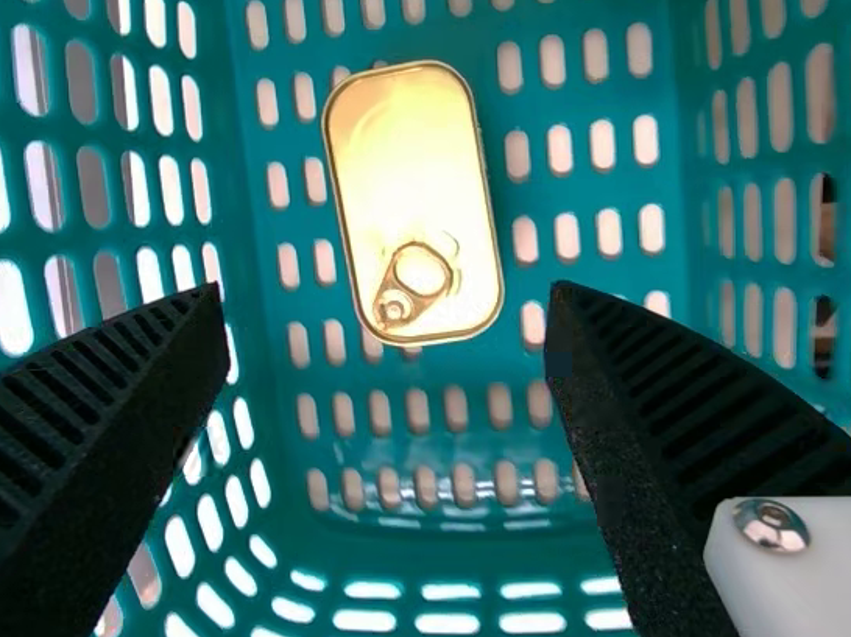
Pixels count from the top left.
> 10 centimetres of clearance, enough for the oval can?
yes
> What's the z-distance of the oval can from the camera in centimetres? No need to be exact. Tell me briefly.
Around 23 centimetres.
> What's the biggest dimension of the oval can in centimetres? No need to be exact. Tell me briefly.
Around 10 centimetres long.
